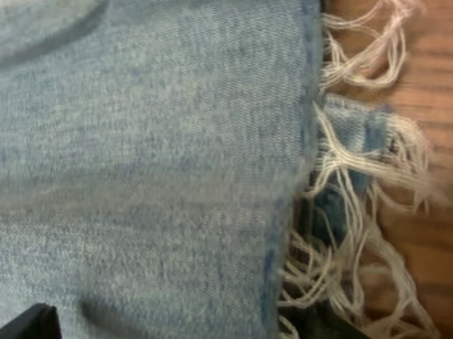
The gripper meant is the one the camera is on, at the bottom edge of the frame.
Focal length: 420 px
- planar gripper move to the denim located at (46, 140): left by 4.7cm, up by 2.2cm
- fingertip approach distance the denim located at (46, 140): 6.6cm
